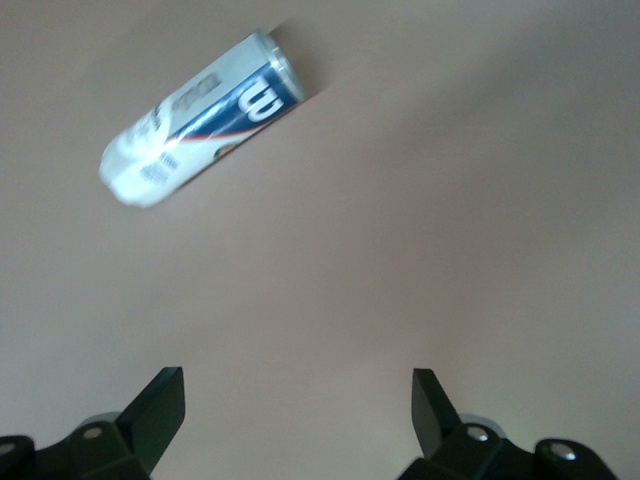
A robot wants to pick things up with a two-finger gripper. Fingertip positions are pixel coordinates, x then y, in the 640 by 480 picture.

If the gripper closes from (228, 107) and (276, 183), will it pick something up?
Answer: No

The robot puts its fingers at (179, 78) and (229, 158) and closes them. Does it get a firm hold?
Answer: Yes

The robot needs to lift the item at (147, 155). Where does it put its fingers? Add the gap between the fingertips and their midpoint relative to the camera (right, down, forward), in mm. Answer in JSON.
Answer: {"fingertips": [[168, 85], [225, 164]], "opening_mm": 90, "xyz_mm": [-124, -117, 382]}

